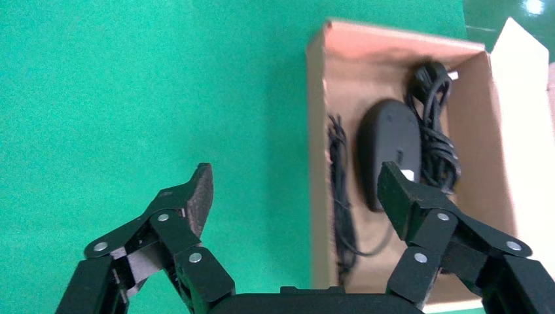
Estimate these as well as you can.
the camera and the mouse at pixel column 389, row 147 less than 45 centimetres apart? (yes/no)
Yes
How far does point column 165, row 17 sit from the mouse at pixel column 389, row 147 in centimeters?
Around 23.4 centimetres
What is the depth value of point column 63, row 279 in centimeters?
Around 20.3 centimetres
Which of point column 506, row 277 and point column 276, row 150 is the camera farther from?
Point column 276, row 150
